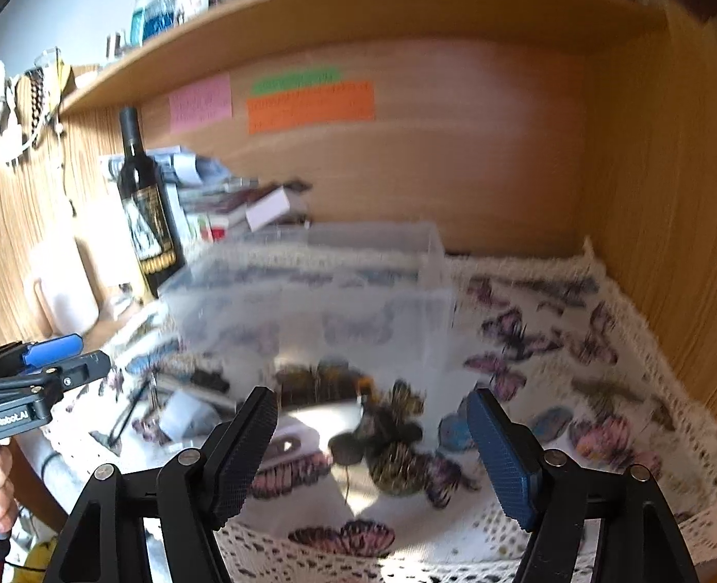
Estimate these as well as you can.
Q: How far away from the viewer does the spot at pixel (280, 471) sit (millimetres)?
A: Its depth is about 176 mm.
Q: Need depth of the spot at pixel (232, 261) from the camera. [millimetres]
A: 434 mm.
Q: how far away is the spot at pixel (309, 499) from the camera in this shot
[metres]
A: It's 0.157 m away.
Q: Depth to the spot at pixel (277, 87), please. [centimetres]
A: I'd estimate 41.2 cm.
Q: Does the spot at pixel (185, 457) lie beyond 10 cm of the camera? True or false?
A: False.
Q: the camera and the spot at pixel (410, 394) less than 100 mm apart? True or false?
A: False.
